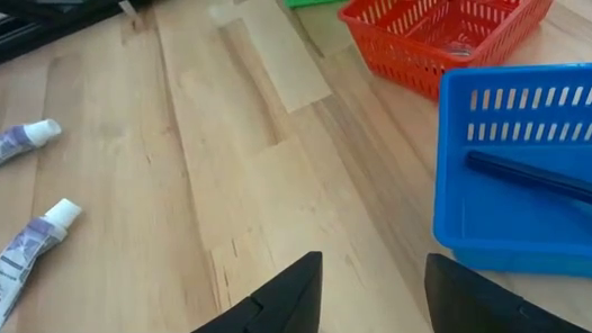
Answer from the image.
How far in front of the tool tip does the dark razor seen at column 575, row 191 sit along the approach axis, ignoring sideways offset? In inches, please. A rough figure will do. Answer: approximately 4 inches
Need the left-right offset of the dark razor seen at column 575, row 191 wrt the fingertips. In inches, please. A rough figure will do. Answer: right: 5 inches
